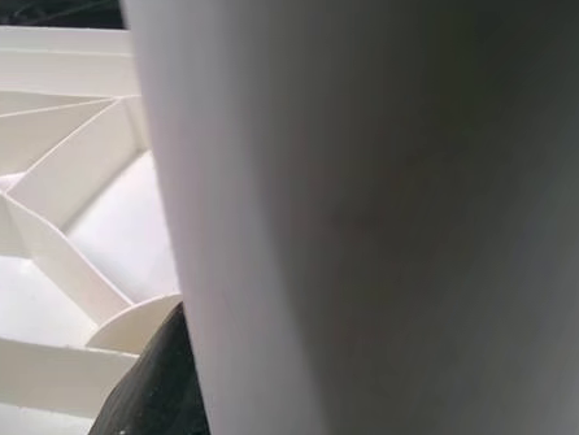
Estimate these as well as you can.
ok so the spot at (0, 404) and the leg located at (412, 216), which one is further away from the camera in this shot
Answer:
The spot at (0, 404).
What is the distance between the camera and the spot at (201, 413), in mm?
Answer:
Roughly 60 mm.
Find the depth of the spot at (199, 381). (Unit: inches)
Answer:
Roughly 2.5 in.
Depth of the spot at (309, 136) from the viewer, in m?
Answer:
Roughly 0.048 m.
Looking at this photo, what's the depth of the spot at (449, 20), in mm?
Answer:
Roughly 42 mm.
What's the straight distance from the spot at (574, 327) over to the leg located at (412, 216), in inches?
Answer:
Roughly 0.9 in.
